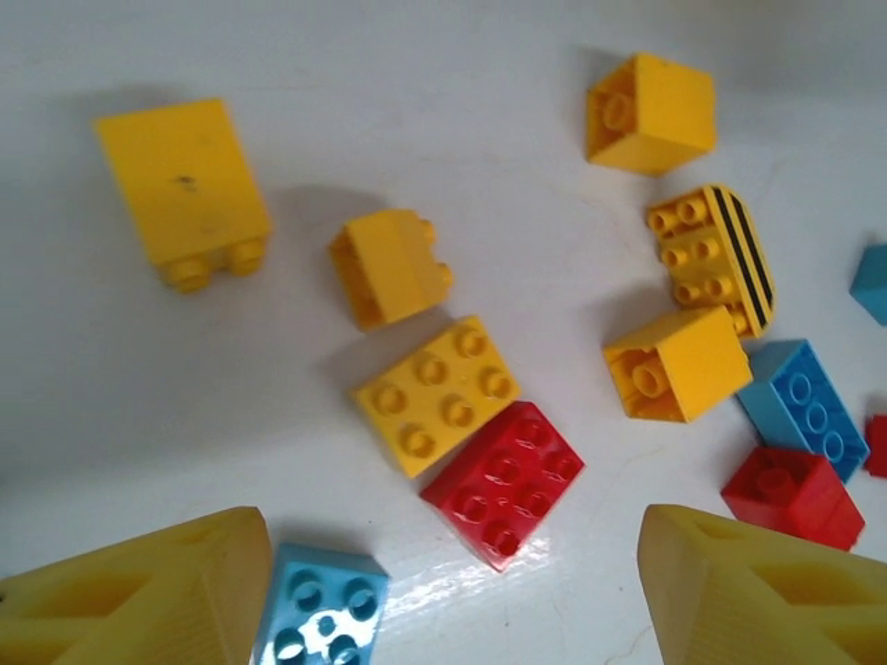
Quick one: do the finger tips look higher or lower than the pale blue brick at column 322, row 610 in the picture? Higher.
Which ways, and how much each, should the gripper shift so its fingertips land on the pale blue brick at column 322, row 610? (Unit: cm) 3.6 to the left, 6.6 down and 3.5 forward
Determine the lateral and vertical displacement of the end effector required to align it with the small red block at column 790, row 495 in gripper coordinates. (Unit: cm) 13.6 to the right and 8.1 down
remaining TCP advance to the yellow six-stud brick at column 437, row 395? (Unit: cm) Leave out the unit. 7.7
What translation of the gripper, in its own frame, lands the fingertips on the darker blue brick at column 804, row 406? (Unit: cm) 15.4 to the right, 5.9 down and 12.9 forward
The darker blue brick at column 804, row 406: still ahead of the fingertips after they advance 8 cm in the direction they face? Yep.
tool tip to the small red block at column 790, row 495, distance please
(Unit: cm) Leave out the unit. 18.7
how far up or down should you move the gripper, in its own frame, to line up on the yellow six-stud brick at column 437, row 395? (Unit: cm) 2.1 down
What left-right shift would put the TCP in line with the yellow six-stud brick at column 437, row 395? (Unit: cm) 0.4 to the left
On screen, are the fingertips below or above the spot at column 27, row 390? Below.
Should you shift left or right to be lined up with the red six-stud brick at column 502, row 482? right
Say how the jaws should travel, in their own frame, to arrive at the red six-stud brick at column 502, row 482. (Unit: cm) 1.7 to the right, 4.8 down and 6.8 forward
